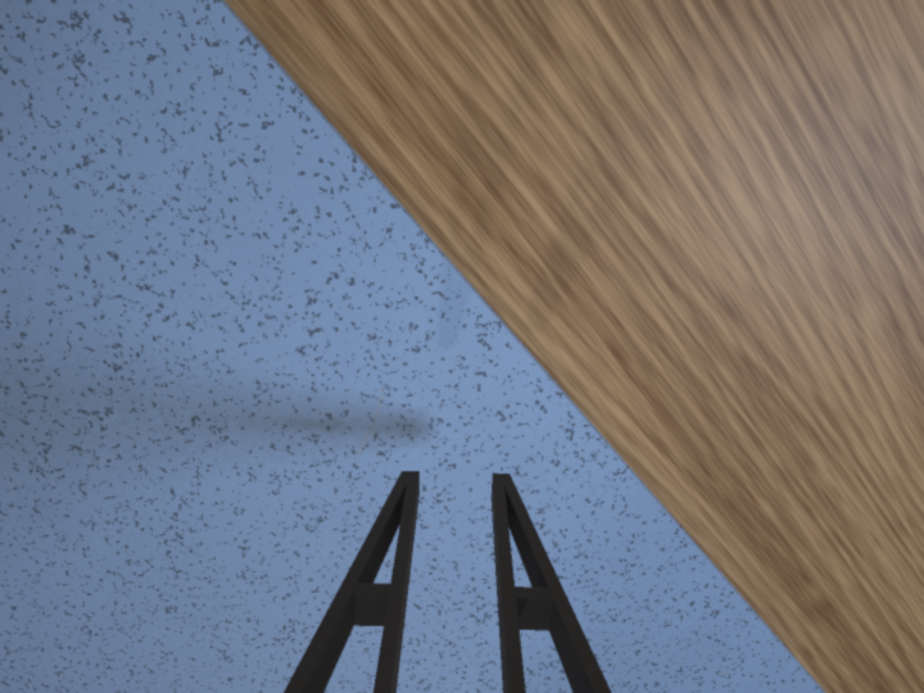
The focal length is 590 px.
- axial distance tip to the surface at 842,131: 0.021 m.
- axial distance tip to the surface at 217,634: 0.022 m.
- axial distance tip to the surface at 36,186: 0.019 m.
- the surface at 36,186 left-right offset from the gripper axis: Left 0.076 m.
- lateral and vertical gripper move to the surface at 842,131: Right 0.068 m, up 0.060 m.
